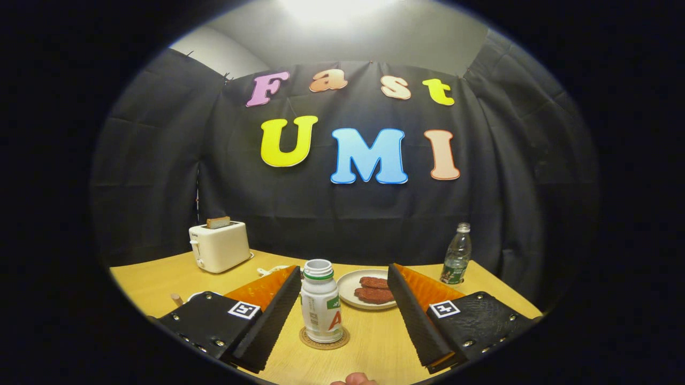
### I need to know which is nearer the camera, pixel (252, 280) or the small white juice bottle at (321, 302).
small white juice bottle at (321, 302)

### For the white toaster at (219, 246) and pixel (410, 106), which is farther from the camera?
pixel (410, 106)

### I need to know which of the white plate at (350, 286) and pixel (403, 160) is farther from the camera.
pixel (403, 160)

